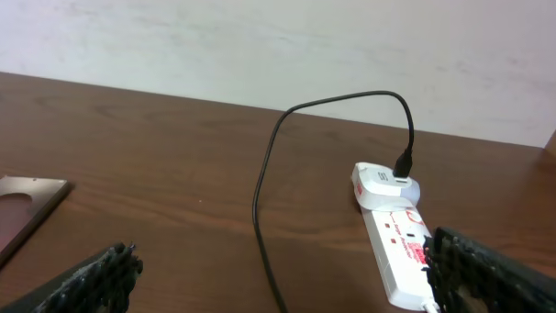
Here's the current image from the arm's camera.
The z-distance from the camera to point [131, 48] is 56.7 centimeters.
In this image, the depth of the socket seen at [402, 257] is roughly 29.2 centimeters.
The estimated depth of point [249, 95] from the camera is 60.4 centimeters.
